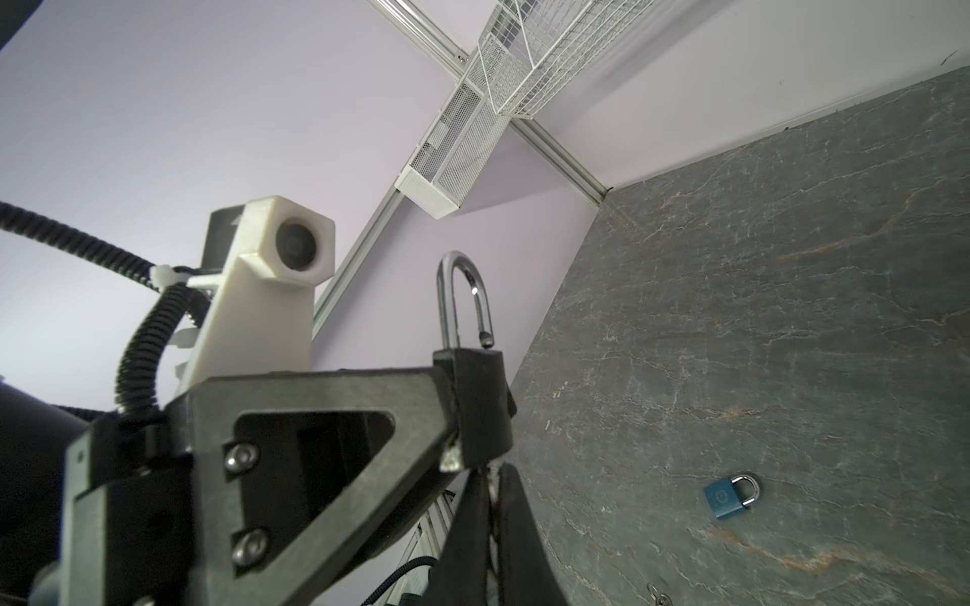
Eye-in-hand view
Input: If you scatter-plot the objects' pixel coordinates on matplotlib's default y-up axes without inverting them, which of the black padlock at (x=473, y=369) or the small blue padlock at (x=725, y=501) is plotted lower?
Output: the black padlock
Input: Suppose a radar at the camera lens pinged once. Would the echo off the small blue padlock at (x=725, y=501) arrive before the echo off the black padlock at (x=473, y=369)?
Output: no
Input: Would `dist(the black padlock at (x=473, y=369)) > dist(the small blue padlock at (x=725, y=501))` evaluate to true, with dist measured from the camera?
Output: no
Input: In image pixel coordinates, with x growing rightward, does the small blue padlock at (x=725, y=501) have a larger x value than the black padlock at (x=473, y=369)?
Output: yes
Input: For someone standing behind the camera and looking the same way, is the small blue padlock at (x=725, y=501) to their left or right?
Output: right
